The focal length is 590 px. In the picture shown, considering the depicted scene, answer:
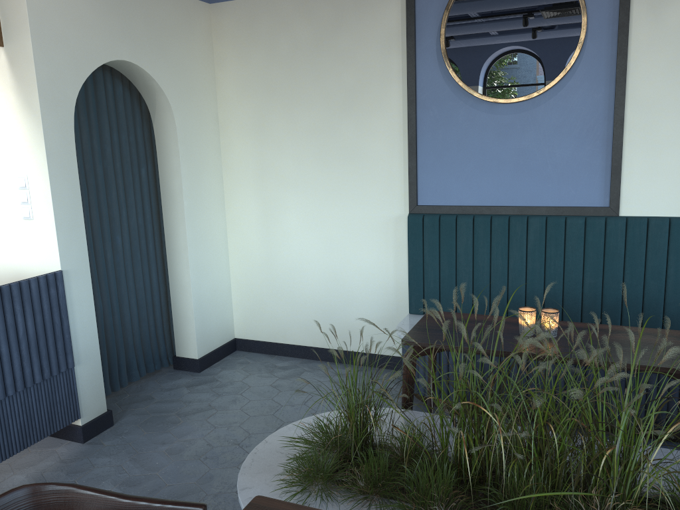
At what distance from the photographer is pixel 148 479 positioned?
3.00m

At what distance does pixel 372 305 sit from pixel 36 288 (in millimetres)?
2203

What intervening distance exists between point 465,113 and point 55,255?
2586 millimetres

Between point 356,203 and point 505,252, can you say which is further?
point 356,203

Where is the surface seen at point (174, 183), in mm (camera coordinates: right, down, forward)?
(-1165, -504, 4158)

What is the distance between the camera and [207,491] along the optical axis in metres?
2.88

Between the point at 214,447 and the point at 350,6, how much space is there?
9.57ft

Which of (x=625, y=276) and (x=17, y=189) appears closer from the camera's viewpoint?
(x=17, y=189)

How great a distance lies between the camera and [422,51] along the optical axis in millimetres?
3803

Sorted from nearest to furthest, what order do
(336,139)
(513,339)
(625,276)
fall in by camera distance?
1. (513,339)
2. (625,276)
3. (336,139)

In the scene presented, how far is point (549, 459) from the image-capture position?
178 centimetres

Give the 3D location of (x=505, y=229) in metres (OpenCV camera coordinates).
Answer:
(1.05, -0.16, 3.73)

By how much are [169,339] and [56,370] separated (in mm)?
1335

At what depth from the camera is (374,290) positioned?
426cm

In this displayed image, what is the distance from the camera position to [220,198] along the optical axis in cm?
457

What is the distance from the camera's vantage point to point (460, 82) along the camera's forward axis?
12.2 ft

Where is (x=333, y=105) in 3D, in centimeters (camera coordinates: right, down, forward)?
(-5, -105, 411)

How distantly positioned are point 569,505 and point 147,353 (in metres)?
3.33

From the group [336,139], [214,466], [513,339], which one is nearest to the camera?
[513,339]

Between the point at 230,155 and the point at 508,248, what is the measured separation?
219cm

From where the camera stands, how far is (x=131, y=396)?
4004 mm

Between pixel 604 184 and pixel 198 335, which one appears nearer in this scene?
pixel 604 184

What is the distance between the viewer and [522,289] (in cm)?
376
